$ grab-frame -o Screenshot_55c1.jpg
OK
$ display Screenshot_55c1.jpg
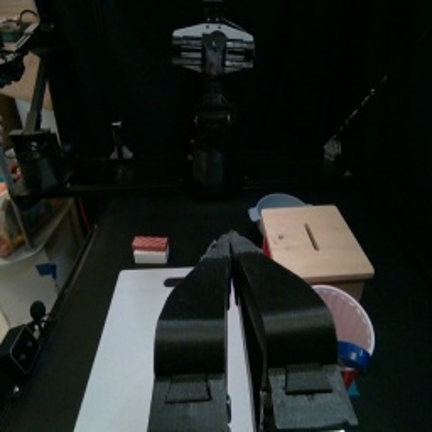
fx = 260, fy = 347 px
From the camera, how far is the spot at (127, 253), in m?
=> 0.609 meters.
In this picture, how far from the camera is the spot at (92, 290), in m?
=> Maybe 0.530 meters.
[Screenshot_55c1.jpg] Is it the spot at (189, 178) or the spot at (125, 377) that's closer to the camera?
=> I'd say the spot at (125, 377).
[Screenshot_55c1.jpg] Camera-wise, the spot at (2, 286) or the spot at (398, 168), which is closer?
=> Should be the spot at (398, 168).
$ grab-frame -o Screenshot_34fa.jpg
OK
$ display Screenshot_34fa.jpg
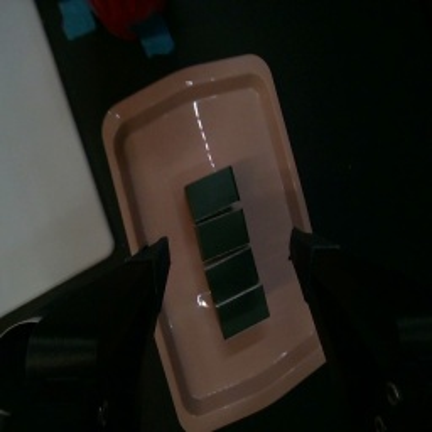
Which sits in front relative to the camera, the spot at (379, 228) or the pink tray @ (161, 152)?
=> Going with the pink tray @ (161, 152).
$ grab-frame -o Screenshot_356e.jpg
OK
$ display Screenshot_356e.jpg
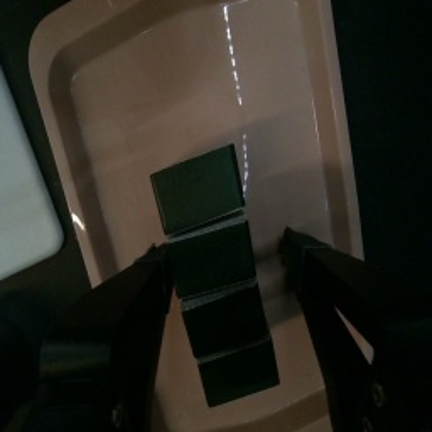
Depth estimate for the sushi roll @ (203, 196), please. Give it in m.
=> 0.122 meters.
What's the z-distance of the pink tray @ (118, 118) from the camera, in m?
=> Maybe 0.144 meters.
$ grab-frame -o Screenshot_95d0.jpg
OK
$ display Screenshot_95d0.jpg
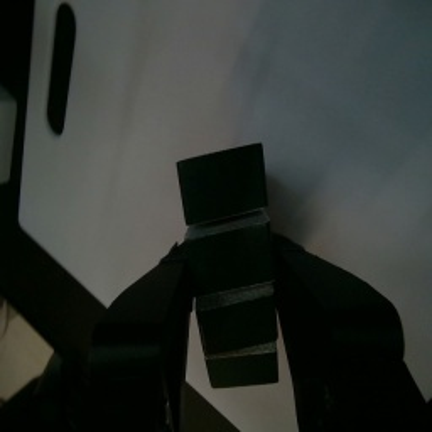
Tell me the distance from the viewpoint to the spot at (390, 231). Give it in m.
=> The camera is 0.174 meters from the spot at (390, 231).
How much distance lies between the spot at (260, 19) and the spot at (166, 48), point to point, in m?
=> ~0.074 meters
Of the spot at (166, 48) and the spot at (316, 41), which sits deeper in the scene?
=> The spot at (166, 48) is farther.
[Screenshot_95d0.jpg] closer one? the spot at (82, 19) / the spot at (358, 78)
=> The spot at (358, 78) sits closer.
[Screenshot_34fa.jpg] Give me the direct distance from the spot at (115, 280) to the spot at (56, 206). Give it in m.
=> It comes to 0.146 meters.
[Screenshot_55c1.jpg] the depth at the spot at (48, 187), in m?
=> Approximately 0.738 meters.
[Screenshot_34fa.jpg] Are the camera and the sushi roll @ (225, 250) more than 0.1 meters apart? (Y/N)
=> Y.
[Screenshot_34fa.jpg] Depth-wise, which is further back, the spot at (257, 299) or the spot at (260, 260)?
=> Looks like the spot at (260, 260).
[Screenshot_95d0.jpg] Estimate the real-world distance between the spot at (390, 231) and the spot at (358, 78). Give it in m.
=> Straight line: 0.078 meters.
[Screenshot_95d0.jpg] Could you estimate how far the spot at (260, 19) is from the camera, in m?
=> I'd estimate 0.176 meters.
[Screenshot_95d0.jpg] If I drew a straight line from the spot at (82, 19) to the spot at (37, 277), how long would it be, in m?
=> It's about 0.225 meters.
